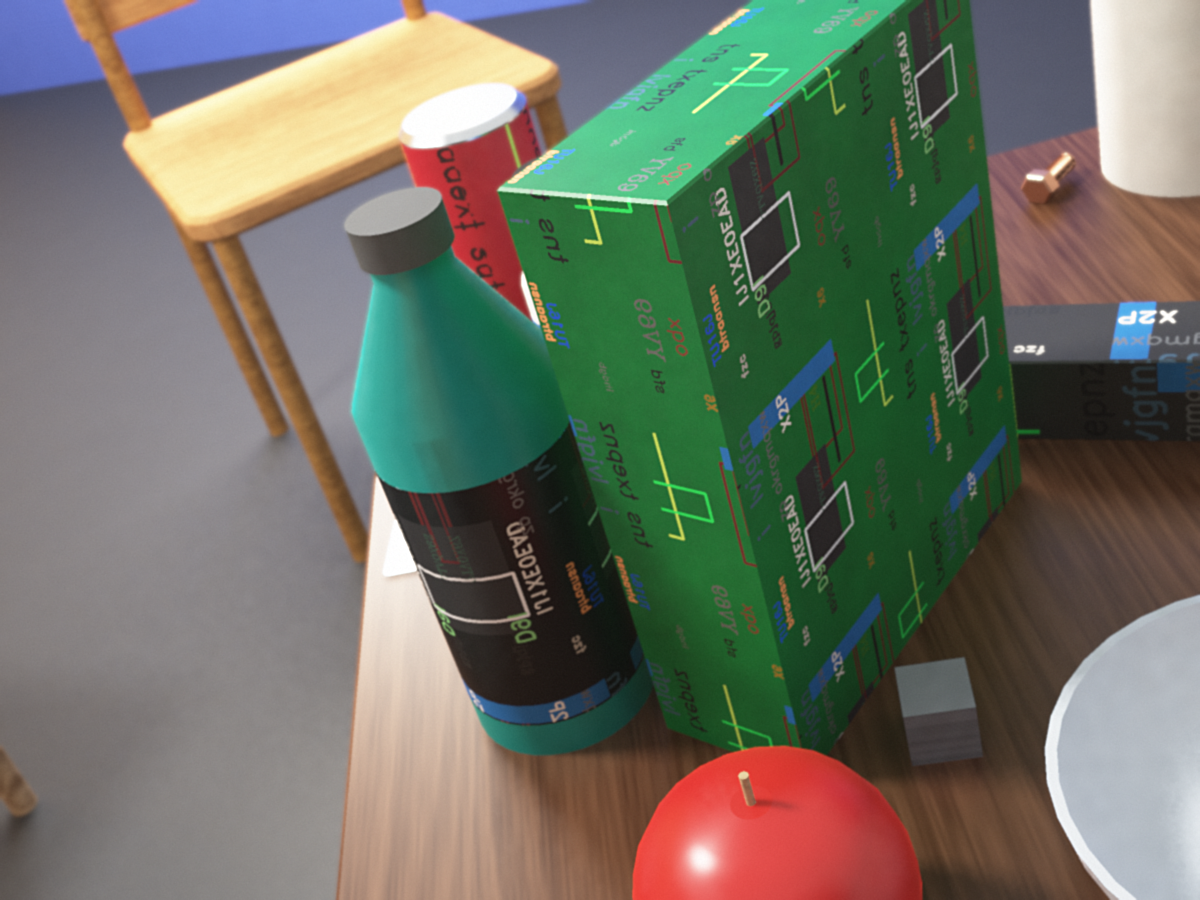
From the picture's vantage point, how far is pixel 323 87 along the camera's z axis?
1700mm

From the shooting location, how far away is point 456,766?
1.649ft

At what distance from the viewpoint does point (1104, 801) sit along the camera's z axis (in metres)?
0.403

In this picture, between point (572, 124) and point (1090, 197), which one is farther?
point (572, 124)

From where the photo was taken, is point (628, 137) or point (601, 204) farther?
point (628, 137)

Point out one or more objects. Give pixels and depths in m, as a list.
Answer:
- bolt [1047, 180]: 0.721 m
- cube [939, 712]: 0.437 m

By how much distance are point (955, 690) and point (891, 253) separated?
137 mm

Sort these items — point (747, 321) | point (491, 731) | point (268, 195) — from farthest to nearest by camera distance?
point (268, 195), point (491, 731), point (747, 321)

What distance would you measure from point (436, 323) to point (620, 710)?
159 millimetres

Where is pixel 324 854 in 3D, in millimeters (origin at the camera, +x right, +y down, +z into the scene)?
(-255, 375, 1314)

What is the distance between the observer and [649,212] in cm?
35.0

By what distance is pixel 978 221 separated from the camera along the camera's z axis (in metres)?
0.480

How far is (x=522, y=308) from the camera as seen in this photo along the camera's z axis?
2.386 feet

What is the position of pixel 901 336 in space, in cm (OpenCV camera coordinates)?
(9.6, -3.6, 45.2)

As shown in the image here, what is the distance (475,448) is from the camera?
0.424 meters

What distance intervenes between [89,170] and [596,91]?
4.032 ft

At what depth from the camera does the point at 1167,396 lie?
1.765 ft

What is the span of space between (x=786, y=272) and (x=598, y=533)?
11.9 centimetres
